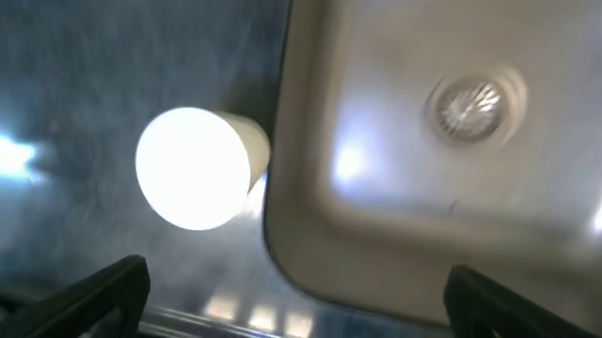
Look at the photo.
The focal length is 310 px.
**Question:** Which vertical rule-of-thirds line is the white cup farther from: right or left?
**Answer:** right

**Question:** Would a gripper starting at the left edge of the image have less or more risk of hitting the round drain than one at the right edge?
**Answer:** less

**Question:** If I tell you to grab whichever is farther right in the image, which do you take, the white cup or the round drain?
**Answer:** the round drain

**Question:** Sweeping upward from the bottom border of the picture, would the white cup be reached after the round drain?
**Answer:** no

